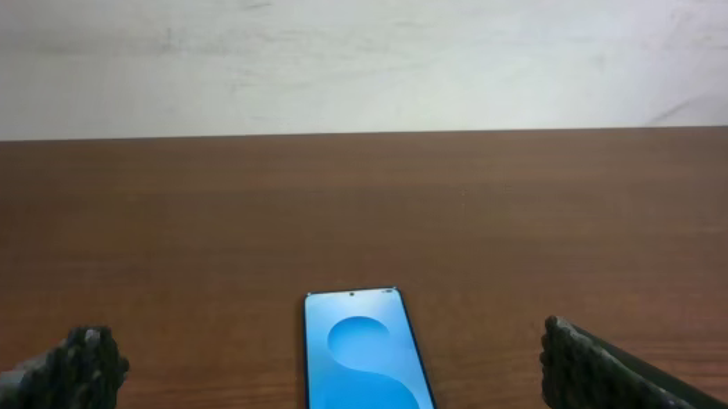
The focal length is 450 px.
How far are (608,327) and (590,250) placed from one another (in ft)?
0.312

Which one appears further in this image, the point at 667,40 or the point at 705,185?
the point at 667,40

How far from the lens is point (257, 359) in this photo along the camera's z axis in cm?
29.9

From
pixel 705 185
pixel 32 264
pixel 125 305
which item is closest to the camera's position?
pixel 125 305

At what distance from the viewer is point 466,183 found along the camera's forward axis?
1.681ft

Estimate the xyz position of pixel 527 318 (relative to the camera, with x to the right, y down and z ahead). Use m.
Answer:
(0.120, 0.084, 0.343)

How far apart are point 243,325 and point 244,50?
365 mm

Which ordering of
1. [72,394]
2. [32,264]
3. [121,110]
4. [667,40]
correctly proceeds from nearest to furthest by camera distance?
[72,394]
[32,264]
[121,110]
[667,40]

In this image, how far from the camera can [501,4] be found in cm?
55.9

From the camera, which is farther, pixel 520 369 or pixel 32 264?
pixel 32 264

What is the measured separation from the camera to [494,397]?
0.285m

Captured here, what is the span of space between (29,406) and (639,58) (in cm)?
72.7

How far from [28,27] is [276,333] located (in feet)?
1.618

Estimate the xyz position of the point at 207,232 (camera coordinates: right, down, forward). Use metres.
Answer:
(-0.148, 0.026, 0.418)

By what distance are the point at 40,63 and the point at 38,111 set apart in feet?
0.220

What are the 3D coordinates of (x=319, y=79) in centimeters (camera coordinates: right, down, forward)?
(-5.8, -16.3, 57.9)

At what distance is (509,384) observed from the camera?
0.293 m

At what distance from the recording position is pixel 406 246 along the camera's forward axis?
0.411m

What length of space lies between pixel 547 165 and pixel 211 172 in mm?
401

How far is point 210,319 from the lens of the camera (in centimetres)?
32.6

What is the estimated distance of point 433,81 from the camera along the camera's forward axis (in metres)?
0.598

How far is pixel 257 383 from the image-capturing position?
0.284m
